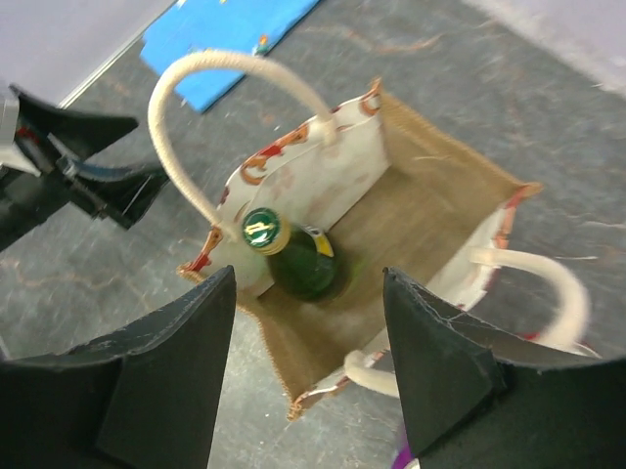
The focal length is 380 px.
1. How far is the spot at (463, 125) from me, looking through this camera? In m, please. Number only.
0.408
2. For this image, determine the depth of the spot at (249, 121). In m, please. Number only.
0.473
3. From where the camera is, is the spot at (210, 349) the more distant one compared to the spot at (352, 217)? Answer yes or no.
no
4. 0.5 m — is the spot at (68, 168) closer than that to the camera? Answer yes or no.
yes
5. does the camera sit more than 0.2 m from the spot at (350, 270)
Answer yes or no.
yes
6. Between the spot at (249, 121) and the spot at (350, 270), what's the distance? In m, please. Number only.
0.226
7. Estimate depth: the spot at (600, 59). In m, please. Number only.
0.375
